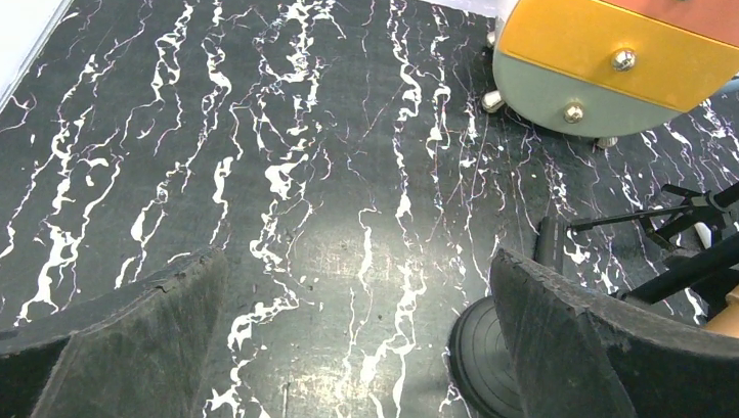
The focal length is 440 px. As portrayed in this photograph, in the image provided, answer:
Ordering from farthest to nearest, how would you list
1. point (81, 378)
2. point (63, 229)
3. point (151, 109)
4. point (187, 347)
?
1. point (151, 109)
2. point (63, 229)
3. point (187, 347)
4. point (81, 378)

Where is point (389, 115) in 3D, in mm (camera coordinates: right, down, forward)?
(22, -106, 501)

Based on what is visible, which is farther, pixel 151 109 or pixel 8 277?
pixel 151 109

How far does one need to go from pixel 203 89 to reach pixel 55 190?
0.17 metres

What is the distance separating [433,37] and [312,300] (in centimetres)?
40.4

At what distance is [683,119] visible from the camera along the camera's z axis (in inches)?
24.86

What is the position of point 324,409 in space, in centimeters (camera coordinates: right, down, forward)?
(-3.4, 15.1, 33.3)

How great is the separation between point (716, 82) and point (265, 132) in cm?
45.3

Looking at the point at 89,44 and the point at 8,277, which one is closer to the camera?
the point at 8,277

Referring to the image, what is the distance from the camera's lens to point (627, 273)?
46.5 cm

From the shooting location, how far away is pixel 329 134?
18.43 inches

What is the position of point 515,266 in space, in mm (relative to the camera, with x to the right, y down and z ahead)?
(42, 16, 127)

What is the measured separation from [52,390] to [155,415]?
3.8 centimetres

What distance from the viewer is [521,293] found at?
4.80 inches

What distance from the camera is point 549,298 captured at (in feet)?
0.34

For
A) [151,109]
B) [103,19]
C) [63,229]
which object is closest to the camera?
[63,229]

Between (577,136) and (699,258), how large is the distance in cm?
35.9

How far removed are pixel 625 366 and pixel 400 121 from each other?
0.45 m

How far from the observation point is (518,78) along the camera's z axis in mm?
473

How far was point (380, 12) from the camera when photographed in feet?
1.95

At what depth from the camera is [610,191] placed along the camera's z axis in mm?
522

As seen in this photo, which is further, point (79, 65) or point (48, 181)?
point (79, 65)

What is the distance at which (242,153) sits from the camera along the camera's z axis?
43.1cm
